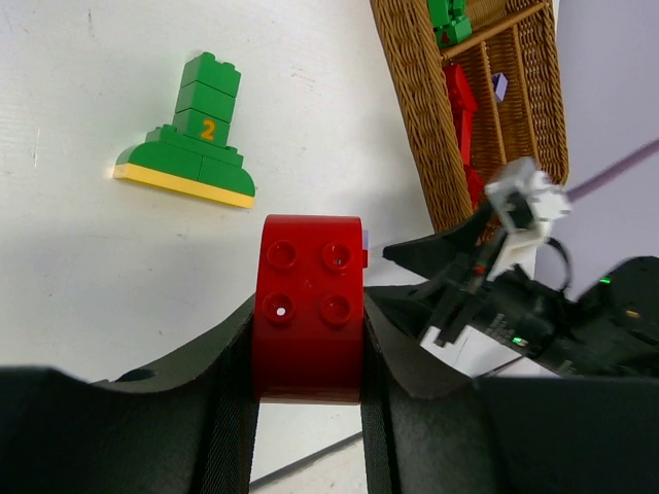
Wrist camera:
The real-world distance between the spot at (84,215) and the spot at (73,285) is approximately 0.048 meters.
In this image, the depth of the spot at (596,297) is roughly 0.248 meters.
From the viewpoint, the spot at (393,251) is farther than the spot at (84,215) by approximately 0.138 meters.
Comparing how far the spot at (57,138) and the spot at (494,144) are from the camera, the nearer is the spot at (57,138).
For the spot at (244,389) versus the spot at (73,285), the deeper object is the spot at (73,285).
